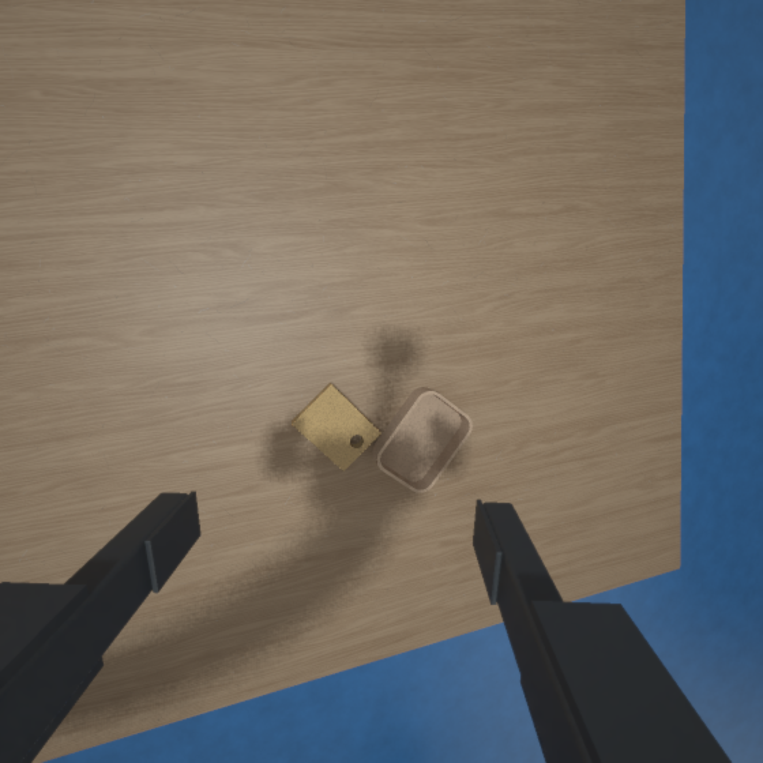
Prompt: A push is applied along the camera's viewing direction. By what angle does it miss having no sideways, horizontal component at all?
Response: approx. 15°

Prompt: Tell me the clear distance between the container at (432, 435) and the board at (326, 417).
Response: approx. 0.6 cm

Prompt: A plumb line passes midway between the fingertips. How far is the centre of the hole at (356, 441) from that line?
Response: approx. 7.0 cm

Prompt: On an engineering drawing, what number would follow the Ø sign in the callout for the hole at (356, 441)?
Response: approx. 1.5 cm

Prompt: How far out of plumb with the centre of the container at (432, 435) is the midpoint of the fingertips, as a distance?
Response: approx. 13.2 cm

